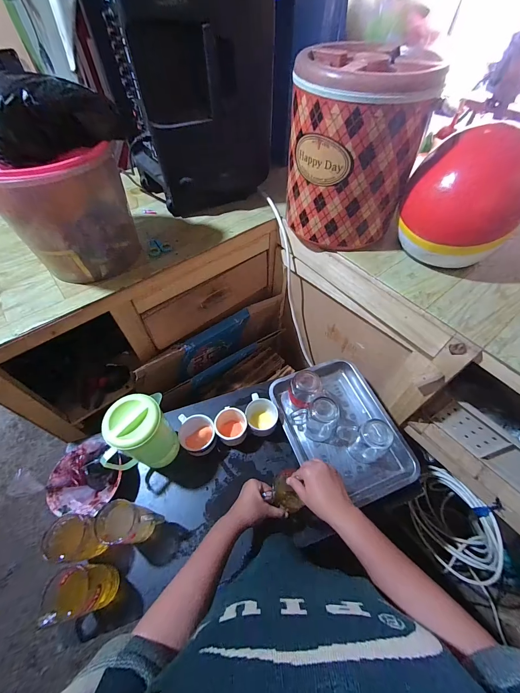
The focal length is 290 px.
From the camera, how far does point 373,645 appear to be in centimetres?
22.6

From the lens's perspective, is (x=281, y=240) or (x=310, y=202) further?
(x=281, y=240)

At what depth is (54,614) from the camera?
470 mm

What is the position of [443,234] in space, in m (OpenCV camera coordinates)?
(0.377, -0.230, 0.586)

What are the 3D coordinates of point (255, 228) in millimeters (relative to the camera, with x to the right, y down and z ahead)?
(-12, -318, 769)

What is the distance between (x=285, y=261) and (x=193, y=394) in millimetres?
501

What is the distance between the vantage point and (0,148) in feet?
1.407

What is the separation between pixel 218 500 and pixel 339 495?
0.321 meters

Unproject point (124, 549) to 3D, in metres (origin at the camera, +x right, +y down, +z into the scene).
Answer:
(-0.290, 0.435, 0.611)

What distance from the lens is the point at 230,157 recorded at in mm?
702

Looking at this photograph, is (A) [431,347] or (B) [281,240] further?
(B) [281,240]

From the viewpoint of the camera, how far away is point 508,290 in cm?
62.6

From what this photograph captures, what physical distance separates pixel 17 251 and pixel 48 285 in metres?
0.214

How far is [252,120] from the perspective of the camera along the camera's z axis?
664 millimetres

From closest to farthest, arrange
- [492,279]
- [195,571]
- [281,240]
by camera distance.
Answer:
[195,571] < [492,279] < [281,240]

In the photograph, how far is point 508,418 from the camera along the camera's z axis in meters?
0.728

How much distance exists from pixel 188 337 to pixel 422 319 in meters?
0.611

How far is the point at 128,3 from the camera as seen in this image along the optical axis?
0.477 meters

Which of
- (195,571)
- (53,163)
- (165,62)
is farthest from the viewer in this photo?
(165,62)

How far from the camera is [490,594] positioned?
1.014 metres

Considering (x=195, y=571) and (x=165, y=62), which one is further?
(x=165, y=62)

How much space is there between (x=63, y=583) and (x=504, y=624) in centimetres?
135.7

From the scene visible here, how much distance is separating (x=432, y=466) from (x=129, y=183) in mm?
1312
